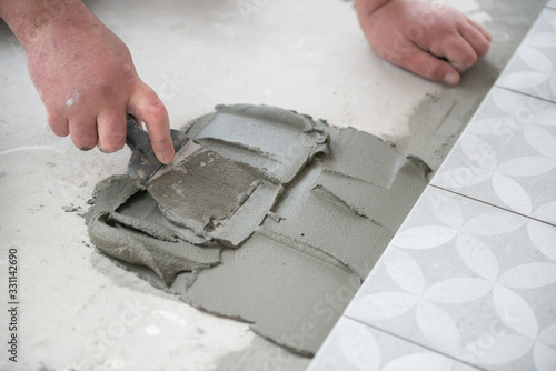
I'm curious how wide the putty knife seen at (189,180) is. Report lengths in centimeters. Round it.
Answer: 9 cm or so.
